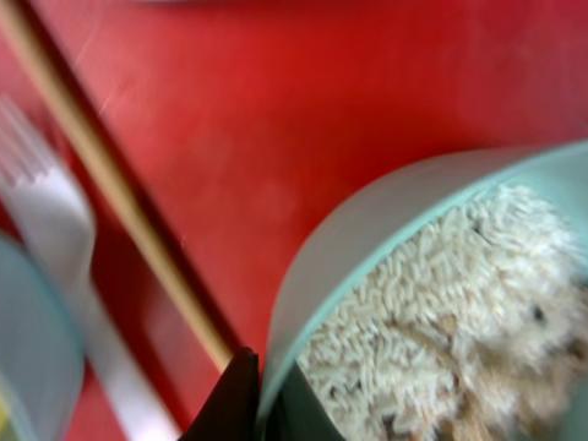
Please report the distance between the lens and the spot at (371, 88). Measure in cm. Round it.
11 centimetres

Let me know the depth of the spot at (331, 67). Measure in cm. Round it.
11 centimetres

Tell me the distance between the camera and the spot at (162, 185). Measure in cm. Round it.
12 centimetres

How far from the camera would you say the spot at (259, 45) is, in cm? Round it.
11 centimetres

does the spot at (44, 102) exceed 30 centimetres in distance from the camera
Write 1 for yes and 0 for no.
0

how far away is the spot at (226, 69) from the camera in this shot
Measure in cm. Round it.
11 centimetres

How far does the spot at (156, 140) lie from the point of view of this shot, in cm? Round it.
11 centimetres

